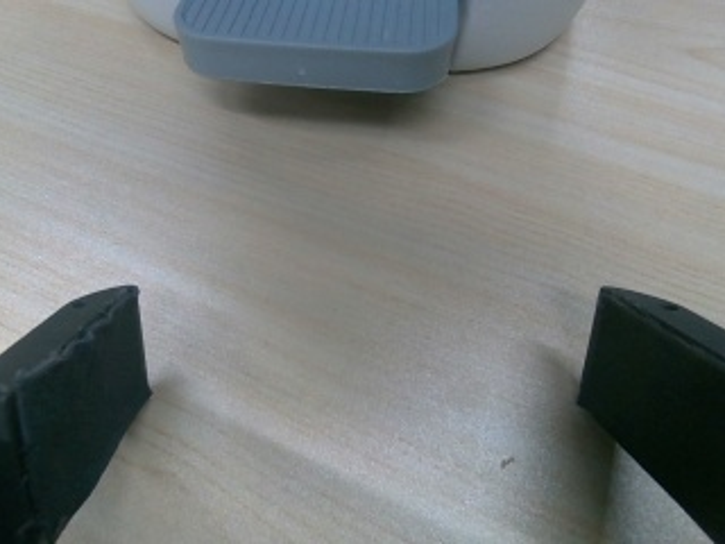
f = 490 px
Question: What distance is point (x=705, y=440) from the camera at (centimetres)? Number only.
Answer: 6.7

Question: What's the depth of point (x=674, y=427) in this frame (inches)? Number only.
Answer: 2.8

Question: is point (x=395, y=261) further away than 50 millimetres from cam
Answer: Yes

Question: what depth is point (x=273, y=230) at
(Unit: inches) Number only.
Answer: 4.7

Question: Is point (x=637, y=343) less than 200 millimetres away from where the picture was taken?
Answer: Yes

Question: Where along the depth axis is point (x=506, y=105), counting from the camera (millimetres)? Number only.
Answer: 149

